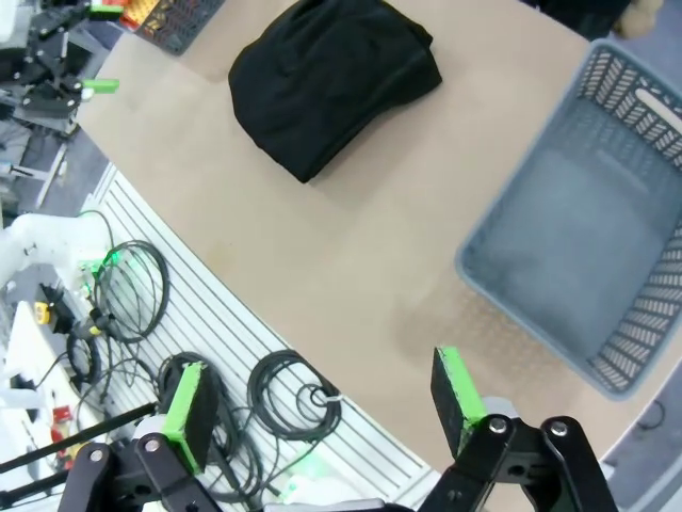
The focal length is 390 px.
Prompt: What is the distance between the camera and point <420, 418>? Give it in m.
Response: 0.462 metres.

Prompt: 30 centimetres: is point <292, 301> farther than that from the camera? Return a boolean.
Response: True

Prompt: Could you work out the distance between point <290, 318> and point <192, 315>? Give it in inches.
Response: 13.1 inches.

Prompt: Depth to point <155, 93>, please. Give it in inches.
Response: 24.8 inches.

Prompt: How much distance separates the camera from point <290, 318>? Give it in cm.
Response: 52.3 centimetres.

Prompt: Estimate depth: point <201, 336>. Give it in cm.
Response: 74.8 centimetres.

